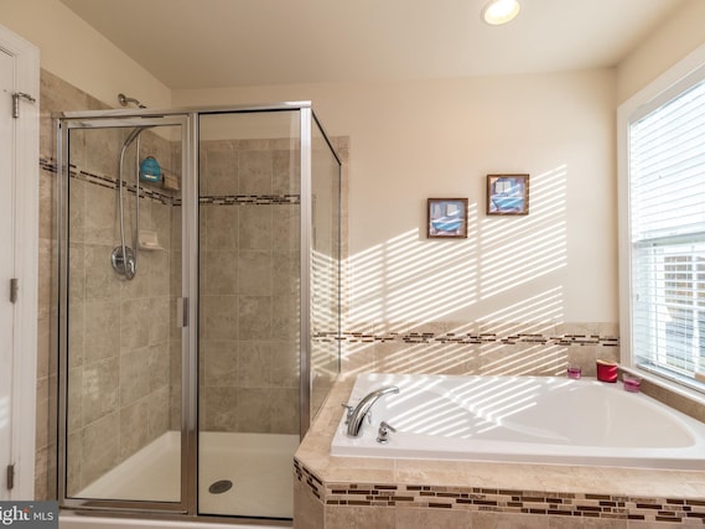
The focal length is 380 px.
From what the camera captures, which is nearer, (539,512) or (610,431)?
(539,512)

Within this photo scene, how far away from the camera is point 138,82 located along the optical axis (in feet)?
7.54

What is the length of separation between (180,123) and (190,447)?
1.46 metres

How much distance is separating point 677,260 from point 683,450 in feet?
3.05

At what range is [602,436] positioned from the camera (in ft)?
6.19

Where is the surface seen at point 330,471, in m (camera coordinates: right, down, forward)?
(-0.07, 0.70, 1.28)

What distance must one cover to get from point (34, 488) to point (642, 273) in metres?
3.14

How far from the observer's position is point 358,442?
1401mm

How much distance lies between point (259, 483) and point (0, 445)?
103 centimetres

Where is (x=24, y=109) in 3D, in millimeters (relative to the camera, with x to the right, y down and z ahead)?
(-1348, -638, 1615)

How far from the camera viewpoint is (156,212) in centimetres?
181

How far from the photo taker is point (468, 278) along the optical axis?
232cm

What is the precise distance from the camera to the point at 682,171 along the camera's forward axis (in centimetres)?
172

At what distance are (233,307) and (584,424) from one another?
6.30 ft

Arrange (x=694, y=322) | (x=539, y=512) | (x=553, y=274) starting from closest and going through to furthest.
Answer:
1. (x=539, y=512)
2. (x=694, y=322)
3. (x=553, y=274)

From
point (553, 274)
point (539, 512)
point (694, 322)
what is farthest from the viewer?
point (553, 274)

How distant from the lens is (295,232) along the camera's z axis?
1.70 m

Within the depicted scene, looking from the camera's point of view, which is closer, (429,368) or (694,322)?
(694,322)

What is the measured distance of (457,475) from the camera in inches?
48.7

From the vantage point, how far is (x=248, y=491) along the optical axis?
5.61 ft

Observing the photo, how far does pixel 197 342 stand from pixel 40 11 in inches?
62.4

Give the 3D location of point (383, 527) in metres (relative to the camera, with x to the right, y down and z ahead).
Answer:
(0.10, 0.83, 1.19)

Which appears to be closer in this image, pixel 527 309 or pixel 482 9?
pixel 482 9
